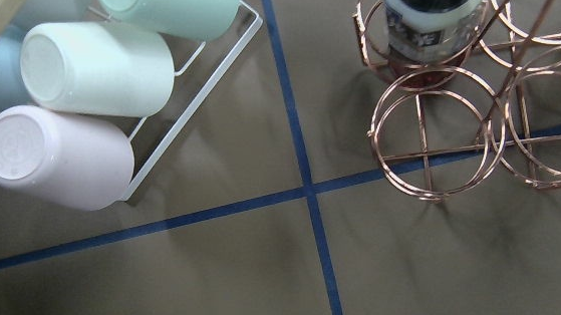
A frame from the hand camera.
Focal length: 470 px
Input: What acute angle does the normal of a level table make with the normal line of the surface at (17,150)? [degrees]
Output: 4 deg.
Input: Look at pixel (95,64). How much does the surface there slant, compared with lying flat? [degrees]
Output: 62 deg.
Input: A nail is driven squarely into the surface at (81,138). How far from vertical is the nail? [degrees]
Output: 85 deg.
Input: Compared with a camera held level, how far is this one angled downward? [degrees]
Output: 74 deg.
